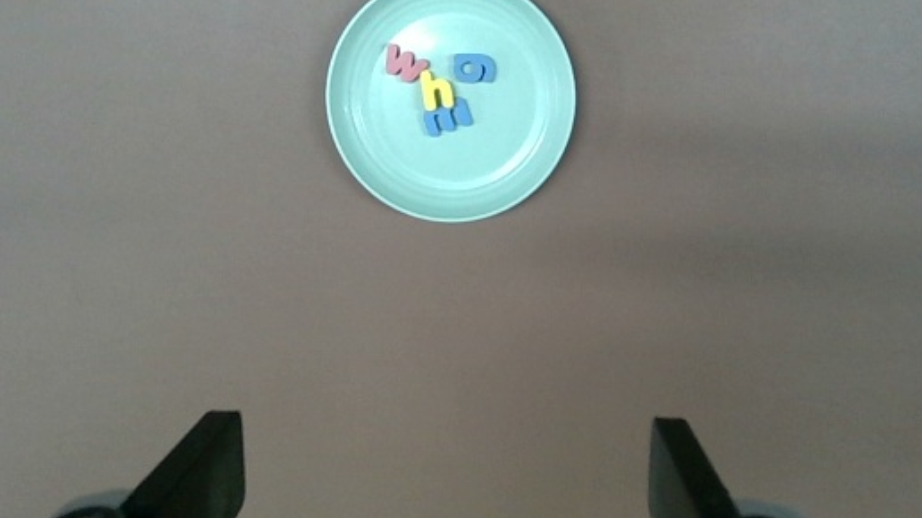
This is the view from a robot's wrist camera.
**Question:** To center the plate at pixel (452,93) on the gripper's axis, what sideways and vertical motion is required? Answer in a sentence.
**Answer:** The gripper should go 2.2 centimetres to the left and 10.5 centimetres up.

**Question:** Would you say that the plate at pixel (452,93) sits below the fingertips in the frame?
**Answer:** No.

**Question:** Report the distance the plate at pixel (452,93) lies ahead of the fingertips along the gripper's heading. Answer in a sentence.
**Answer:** Projected onto the approach axis, the distance from the fingertips to the plate at pixel (452,93) comes to 41.7 centimetres.

